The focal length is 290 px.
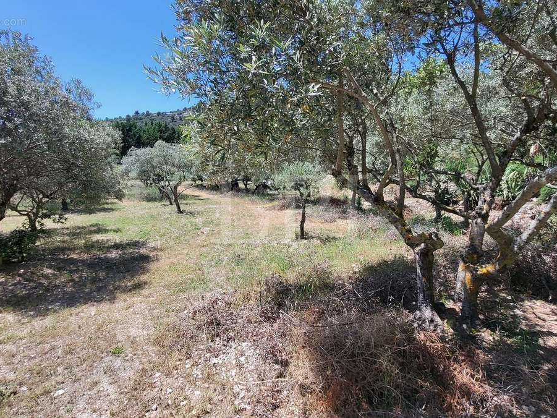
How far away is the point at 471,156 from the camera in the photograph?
13663 mm

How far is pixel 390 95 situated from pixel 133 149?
36.2 m

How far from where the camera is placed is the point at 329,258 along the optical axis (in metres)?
8.04

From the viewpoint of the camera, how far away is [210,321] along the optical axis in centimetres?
481

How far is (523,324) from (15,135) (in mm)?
10960

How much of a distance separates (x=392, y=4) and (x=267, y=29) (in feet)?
6.64

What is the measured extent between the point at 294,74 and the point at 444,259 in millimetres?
5713

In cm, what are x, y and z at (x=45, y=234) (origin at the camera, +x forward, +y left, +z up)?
(1323, 1020, -113)

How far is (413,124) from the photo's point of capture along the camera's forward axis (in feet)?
25.6

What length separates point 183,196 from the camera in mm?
28773

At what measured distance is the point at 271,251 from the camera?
9.35m

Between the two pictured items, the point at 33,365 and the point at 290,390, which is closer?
the point at 290,390

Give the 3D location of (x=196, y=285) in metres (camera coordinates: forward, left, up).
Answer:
(6.84, 1.89, -1.77)

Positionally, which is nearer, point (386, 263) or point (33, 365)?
point (33, 365)

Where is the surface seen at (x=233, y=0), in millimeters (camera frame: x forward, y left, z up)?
(3776, 564, 2672)

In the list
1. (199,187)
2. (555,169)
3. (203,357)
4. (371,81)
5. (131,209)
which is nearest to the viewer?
(555,169)

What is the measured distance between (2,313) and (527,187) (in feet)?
29.9

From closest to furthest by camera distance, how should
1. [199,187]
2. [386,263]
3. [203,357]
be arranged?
[203,357], [386,263], [199,187]

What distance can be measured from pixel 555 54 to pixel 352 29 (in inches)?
153

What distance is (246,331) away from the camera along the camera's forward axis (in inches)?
176

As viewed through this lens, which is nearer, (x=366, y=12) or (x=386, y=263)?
(x=366, y=12)

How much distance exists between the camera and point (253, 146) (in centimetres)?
383

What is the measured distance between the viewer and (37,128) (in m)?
7.50
